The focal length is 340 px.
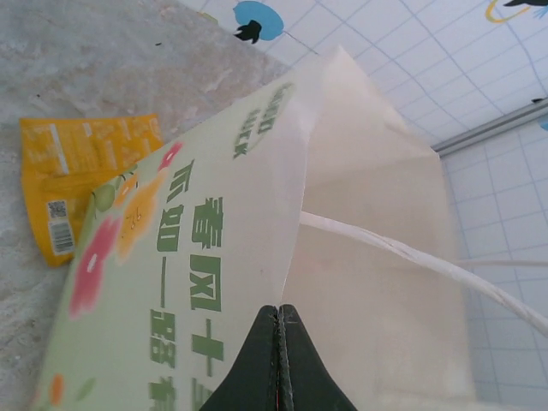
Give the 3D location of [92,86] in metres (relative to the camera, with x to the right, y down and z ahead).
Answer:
(-0.197, -0.131, 0.362)

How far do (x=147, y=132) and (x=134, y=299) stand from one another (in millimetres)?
242

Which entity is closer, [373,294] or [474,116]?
[373,294]

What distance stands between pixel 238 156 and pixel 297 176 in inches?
1.63

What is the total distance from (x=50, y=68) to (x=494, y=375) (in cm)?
96.6

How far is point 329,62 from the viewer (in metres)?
0.137

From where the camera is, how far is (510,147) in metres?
0.803

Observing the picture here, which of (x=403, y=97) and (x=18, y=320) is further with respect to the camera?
(x=403, y=97)

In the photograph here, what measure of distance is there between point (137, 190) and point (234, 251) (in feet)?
0.443

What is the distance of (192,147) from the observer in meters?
0.190

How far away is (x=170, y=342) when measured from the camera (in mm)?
138

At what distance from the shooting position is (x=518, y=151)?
0.790 metres

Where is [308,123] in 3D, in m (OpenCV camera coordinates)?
(0.013, -0.030, 0.121)

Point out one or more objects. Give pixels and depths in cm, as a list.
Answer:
- yellow-orange packet [81, 171]: 31.4 cm
- bag [377, 215]: 25.4 cm

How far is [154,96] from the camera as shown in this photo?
0.410 m

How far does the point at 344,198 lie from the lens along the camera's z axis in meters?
0.245

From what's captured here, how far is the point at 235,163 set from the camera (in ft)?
0.478

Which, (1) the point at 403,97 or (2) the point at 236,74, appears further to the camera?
(1) the point at 403,97
